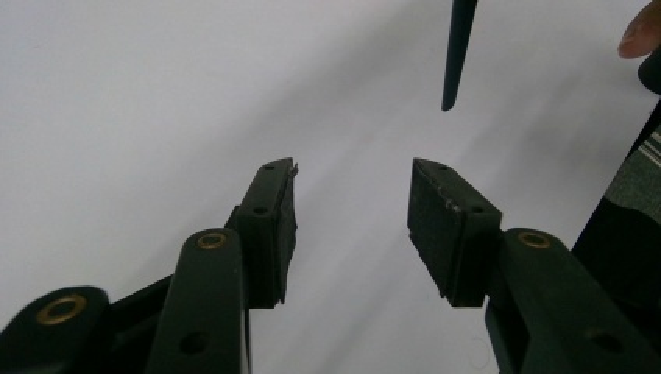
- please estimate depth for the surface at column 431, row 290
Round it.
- 0.18 metres.
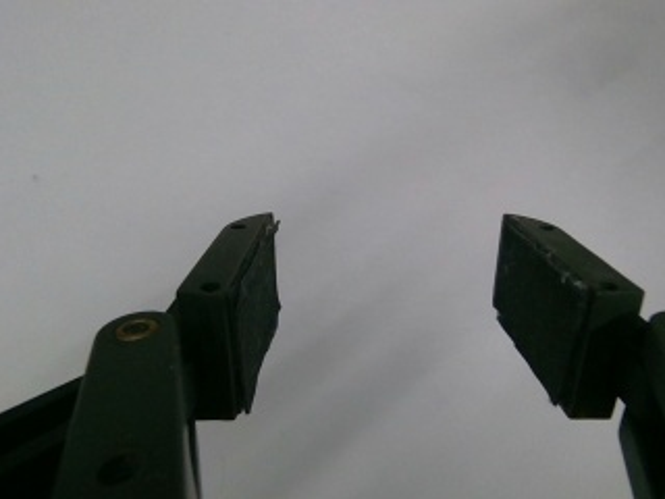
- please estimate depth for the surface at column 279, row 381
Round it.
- 0.17 metres.
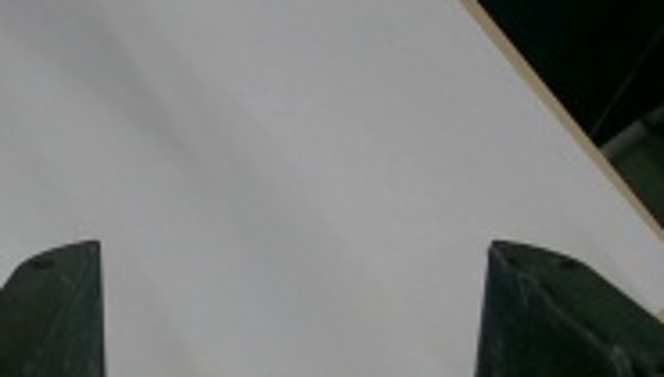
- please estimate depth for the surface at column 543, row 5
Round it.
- 2.04 metres.
